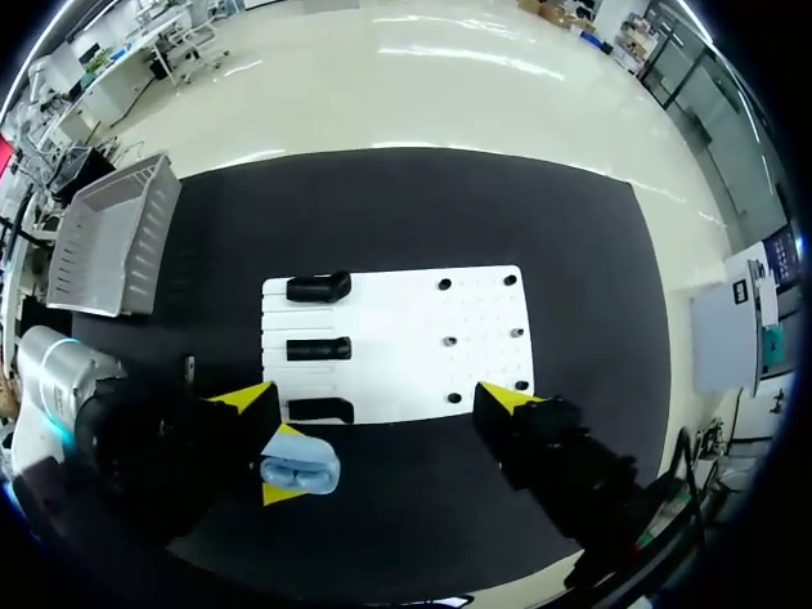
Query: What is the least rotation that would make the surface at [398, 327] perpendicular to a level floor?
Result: 90°
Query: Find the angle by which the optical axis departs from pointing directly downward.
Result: 13°
